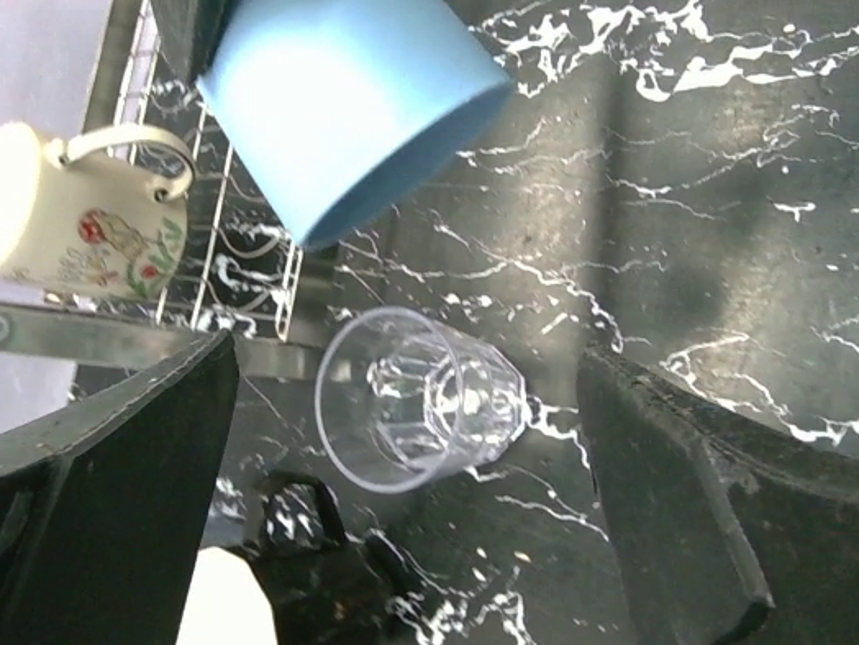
<question>Does moving the mug at 59,215 a short way to the left in the image take it farther from the blue cup at 348,84?</question>
<answer>yes</answer>
<question>Which way, right or left in the camera view, would the mug at 59,215 need to slide to close the horizontal gap with the blue cup at 348,84?</question>
<answer>right</answer>
